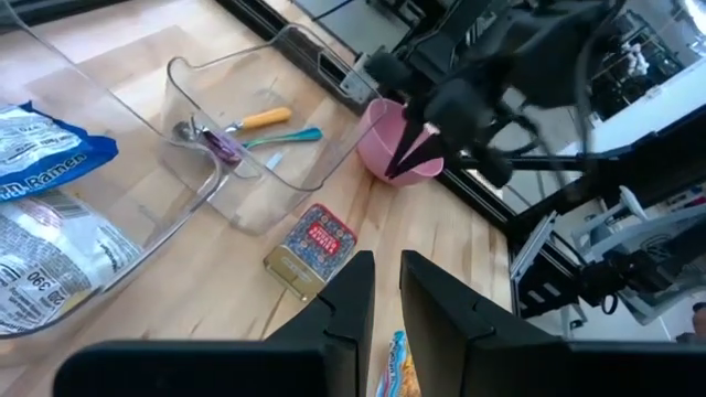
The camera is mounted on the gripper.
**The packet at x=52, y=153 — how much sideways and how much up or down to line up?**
0.219 meters to the left / 0.004 meters up

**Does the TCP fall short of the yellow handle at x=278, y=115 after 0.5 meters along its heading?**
nope

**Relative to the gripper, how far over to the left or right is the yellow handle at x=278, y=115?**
0.120 meters to the left

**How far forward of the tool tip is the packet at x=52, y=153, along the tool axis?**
approximately 0.142 meters

